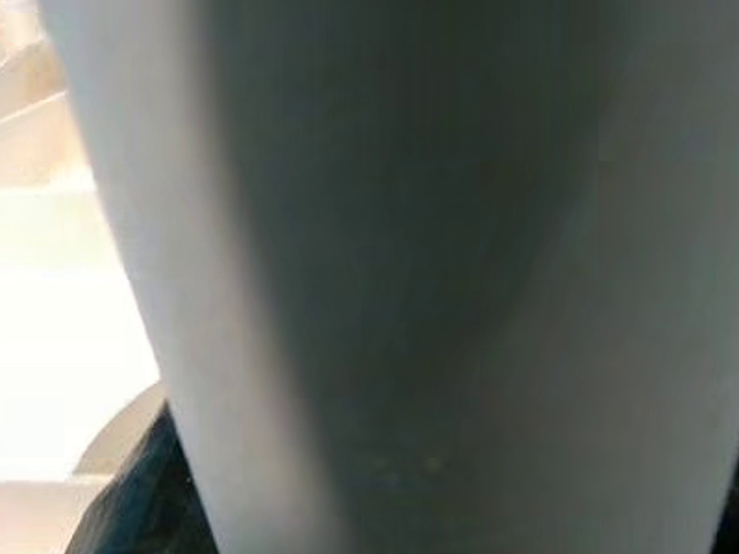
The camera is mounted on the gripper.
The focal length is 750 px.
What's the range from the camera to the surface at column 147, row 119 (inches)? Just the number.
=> 1.8
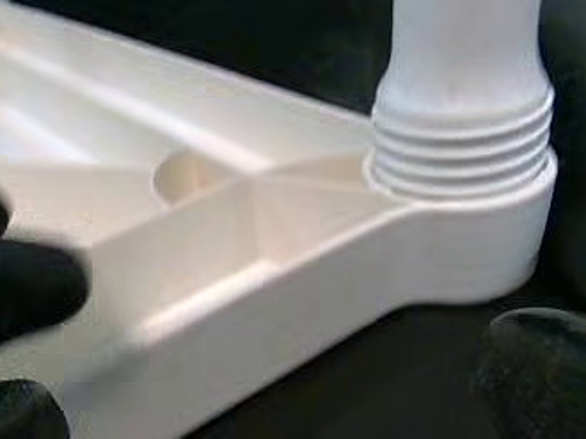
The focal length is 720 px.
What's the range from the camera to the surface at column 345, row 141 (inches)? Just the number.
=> 8.4
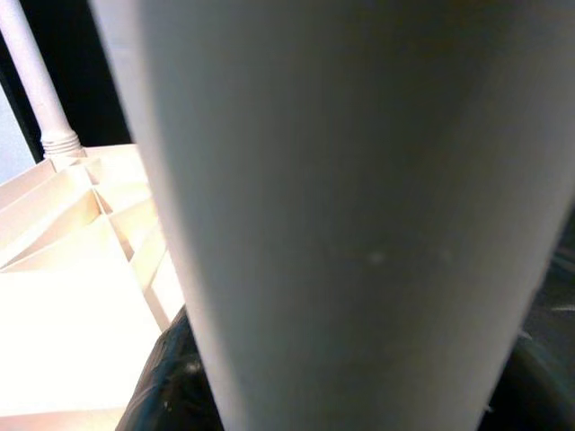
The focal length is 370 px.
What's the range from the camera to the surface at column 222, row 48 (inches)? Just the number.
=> 1.4
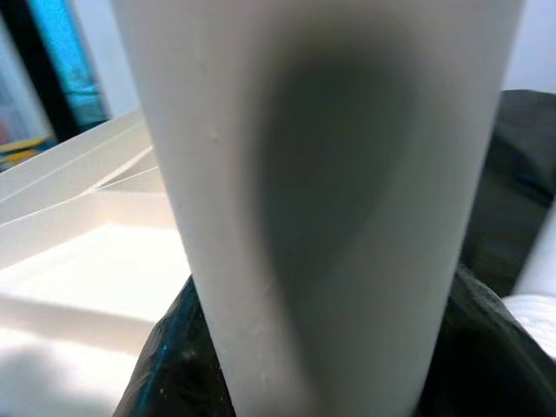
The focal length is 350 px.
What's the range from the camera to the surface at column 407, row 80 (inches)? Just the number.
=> 1.7
